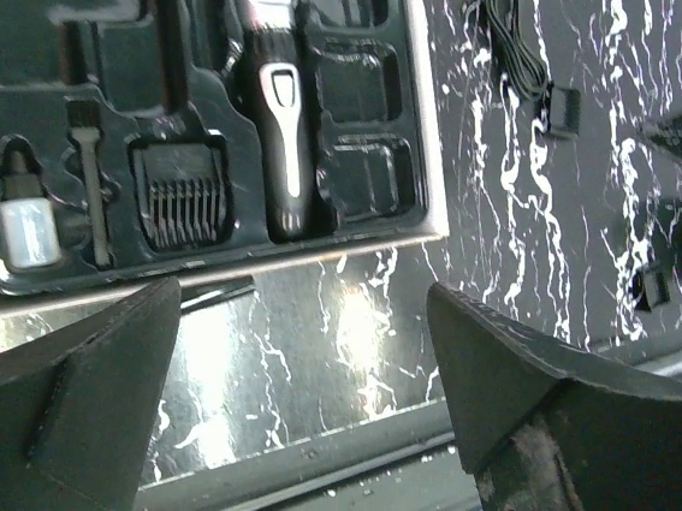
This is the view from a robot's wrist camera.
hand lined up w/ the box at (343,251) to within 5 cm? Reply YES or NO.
NO
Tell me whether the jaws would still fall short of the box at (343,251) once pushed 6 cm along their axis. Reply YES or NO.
YES
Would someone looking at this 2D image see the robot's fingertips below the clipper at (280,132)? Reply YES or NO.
YES
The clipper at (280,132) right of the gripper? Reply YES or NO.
NO
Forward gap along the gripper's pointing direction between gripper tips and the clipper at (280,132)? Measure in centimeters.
13.6 cm
